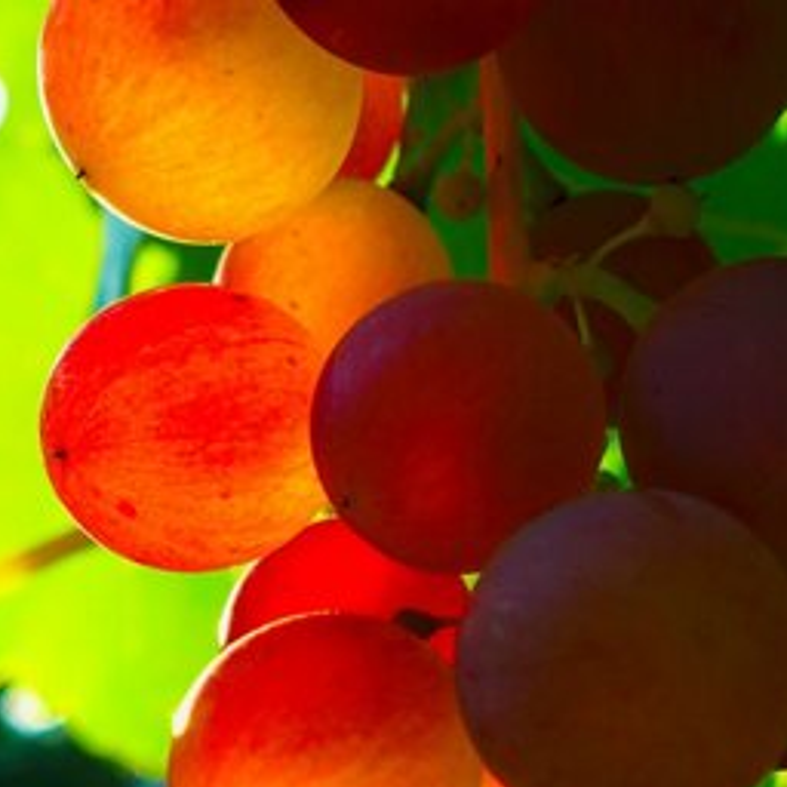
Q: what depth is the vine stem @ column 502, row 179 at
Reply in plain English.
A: Roughly 0.183m from the viewpoint.
